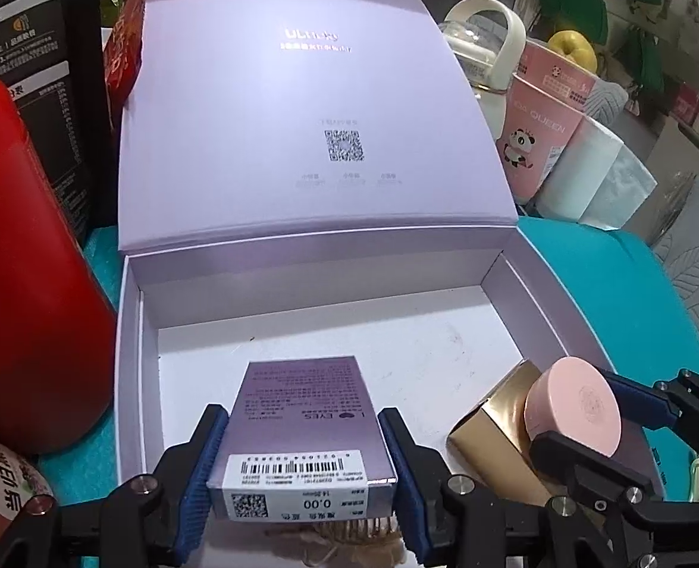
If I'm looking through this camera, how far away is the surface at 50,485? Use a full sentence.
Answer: The surface at 50,485 is at a depth of 105 mm.
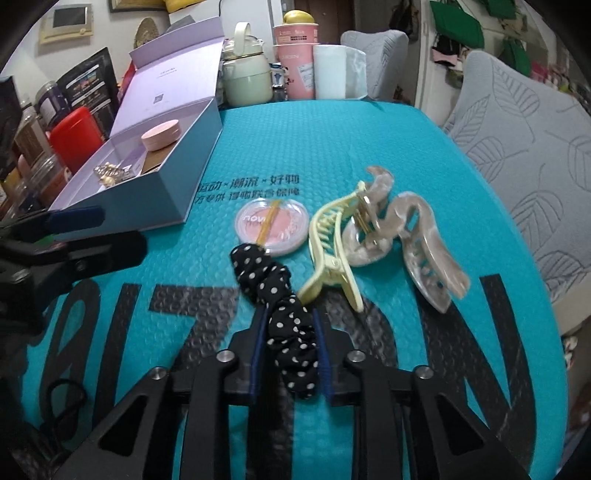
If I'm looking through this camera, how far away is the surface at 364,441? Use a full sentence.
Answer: The surface at 364,441 is at a depth of 41 mm.
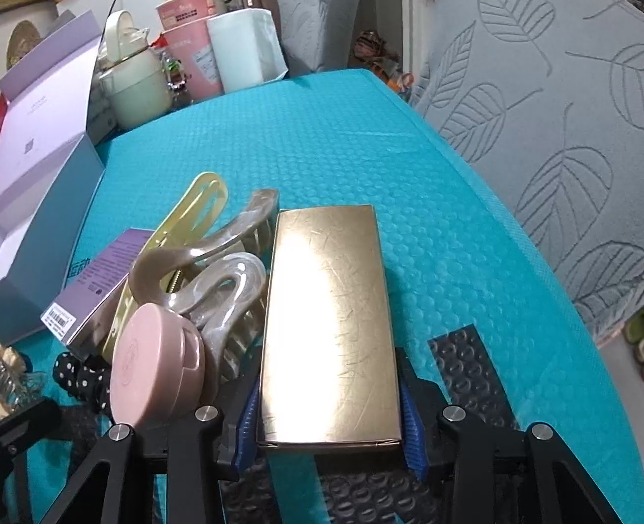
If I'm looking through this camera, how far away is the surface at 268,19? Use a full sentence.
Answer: The surface at 268,19 is at a depth of 272 mm.
